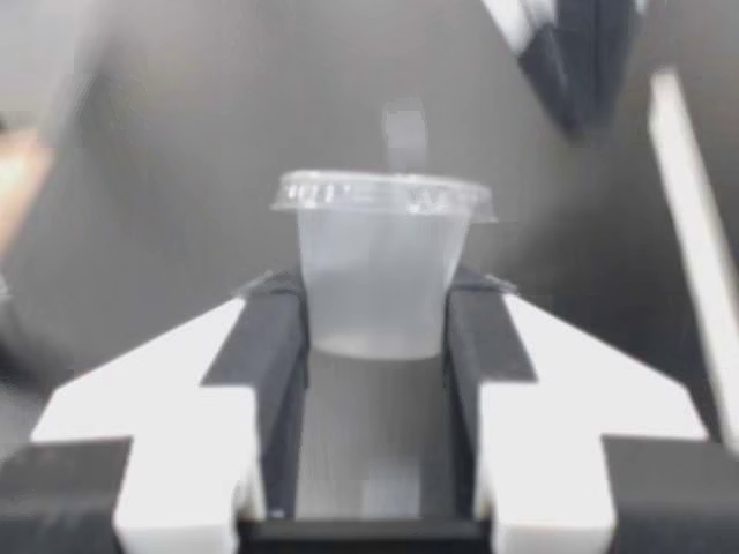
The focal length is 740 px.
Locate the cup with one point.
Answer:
(380, 269)

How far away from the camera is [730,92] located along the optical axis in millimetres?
286

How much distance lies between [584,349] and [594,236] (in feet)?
0.621

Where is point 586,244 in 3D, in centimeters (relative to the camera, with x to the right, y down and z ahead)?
(7.7, -1.5, 25.6)

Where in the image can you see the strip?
(692, 231)

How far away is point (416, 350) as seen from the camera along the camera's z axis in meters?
0.110

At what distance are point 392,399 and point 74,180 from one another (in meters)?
0.241

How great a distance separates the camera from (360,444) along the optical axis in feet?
0.770

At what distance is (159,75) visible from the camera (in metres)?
0.438

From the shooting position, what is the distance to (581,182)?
0.907 ft

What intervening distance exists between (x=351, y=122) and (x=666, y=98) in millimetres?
138

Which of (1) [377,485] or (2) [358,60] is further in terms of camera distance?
(2) [358,60]

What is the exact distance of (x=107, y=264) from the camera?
0.334 m

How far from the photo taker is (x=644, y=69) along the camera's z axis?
309 millimetres

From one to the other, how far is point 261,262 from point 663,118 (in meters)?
0.169

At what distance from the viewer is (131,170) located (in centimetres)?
38.2

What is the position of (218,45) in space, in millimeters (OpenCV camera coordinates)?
(-88, -145, 440)

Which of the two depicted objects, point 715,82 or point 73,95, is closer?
point 715,82

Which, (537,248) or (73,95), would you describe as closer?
(537,248)
